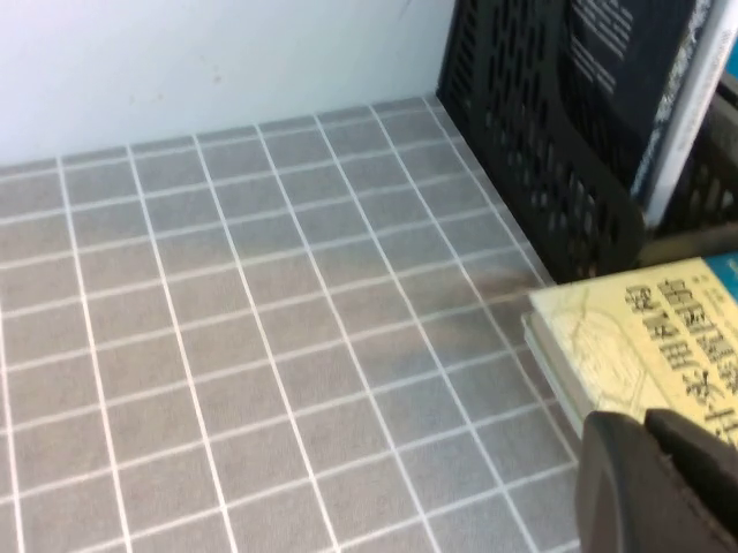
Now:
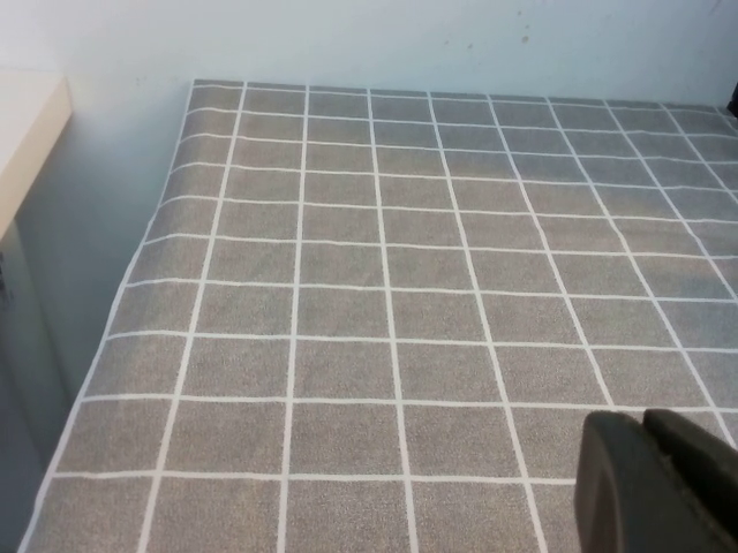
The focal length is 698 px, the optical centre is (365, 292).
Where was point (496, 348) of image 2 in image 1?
[229, 512]
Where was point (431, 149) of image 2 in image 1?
[141, 239]
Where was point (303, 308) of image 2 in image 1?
[28, 527]
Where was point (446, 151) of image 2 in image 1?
[158, 239]
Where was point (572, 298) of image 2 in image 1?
[297, 417]
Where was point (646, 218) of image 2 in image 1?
[360, 283]
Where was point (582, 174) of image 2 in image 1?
[300, 236]
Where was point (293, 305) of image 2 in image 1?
[17, 527]
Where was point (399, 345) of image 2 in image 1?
[134, 541]
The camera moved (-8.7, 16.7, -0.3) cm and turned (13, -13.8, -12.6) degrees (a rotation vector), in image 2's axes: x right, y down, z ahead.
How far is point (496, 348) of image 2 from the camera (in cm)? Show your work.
Match in image 1: (229, 512)
Lens distortion: small
Without the rotation = (229, 512) rotated by (-13, 13.8, 12.6) degrees = (327, 673)
Parallax in y = 673 - 348 = 325 px
Pixels from centre = 673 - 292 = 381 px
Depth = (focal length * move down - pixels from centre * move ahead) / parallax = (698 * 16.7 - 381 * (-0.3)) / 325 = (11656.6 - (-114.3)) / 325 = 11770.9 / 325 = 36.2 cm
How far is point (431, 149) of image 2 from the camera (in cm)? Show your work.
Match in image 1: (141, 239)
Lens distortion: small
Without the rotation = (141, 239) rotated by (-13, 13.8, 12.6) degrees = (314, 369)
Parallax in y = 369 - 149 = 220 px
Pixels from centre = 369 - 292 = 77 px
Depth = (focal length * move down - pixels from centre * move ahead) / parallax = (698 * 16.7 - 77 * (-0.3)) / 220 = (11656.6 - (-23.1)) / 220 = 11679.7 / 220 = 53.1 cm
